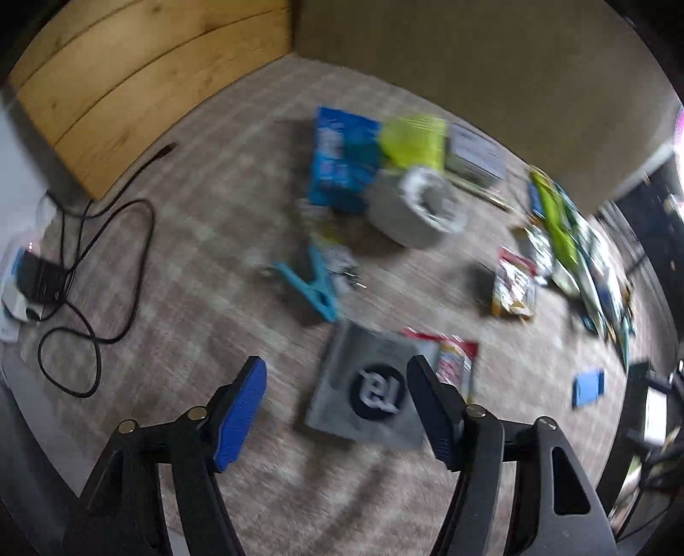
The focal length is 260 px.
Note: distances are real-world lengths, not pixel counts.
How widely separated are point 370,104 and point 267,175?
171 mm

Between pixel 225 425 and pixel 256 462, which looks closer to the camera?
pixel 225 425

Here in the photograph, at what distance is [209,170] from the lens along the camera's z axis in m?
0.202

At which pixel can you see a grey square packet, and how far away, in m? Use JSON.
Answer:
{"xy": [371, 393], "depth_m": 0.153}

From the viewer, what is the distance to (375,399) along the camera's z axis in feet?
0.496

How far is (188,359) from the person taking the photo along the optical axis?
154 mm

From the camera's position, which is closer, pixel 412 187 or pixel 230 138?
pixel 412 187

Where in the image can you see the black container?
(628, 415)

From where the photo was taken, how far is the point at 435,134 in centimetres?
18.4

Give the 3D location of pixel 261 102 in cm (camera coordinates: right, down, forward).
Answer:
(-8.9, -22.2, 24.2)

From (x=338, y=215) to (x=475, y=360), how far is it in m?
0.156

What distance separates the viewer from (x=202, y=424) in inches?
2.62

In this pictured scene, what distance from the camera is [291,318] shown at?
0.564 ft

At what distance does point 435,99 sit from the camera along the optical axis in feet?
0.917

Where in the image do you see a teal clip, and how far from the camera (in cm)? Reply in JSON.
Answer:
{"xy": [316, 286], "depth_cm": 17.0}

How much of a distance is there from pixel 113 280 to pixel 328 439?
207mm

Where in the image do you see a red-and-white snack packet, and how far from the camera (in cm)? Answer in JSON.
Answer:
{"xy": [453, 364], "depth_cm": 17.1}

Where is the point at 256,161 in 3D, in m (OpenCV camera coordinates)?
(-0.074, -0.117, 0.210)

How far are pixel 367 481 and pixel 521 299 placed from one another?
0.628ft

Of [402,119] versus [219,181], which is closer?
[402,119]

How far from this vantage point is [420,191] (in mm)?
168
